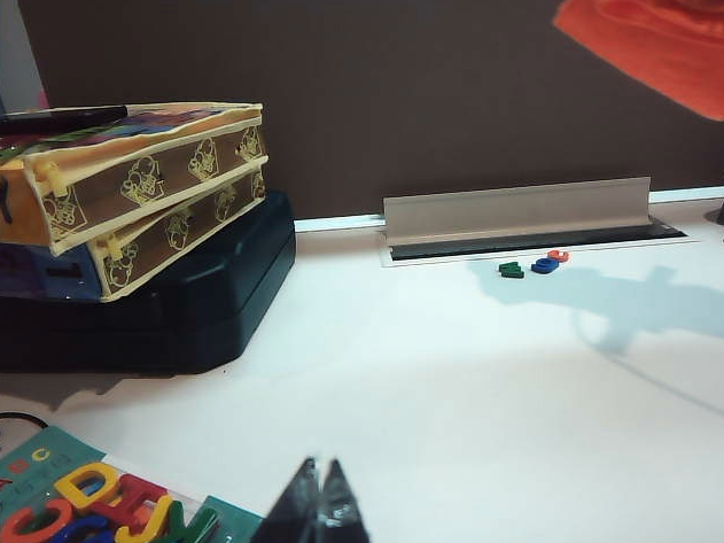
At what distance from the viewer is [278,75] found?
2.208 ft

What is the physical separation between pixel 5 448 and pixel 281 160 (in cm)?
46.8

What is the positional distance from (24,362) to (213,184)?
22.5 centimetres

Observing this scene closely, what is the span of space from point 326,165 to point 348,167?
0.030 meters

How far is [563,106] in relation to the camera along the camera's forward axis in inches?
27.63

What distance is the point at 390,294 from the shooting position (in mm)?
560

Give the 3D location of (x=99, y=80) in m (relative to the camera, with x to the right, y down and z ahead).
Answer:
(-0.332, -0.241, 0.668)

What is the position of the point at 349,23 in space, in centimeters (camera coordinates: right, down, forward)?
(-1.5, -30.7, 64.9)

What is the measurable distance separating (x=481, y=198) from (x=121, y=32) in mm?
500

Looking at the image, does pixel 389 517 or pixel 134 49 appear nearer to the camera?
pixel 389 517

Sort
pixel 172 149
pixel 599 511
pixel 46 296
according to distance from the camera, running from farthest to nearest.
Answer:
1. pixel 172 149
2. pixel 46 296
3. pixel 599 511

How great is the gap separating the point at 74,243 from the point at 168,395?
14.5 cm

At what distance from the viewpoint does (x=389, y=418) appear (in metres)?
0.377

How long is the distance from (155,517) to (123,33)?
594 mm

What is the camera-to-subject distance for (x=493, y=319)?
0.494 metres

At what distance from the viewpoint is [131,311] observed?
417mm

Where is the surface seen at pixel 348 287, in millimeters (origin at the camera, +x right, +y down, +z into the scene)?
(-15, 18, 583)

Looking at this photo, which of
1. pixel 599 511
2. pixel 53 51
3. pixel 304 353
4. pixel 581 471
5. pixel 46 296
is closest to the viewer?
pixel 599 511

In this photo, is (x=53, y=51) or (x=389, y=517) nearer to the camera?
(x=389, y=517)

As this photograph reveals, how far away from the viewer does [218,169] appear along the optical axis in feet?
1.588

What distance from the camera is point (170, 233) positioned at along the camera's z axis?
44.5 cm

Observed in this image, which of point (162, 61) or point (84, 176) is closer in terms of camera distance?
point (84, 176)

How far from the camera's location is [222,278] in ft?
1.416
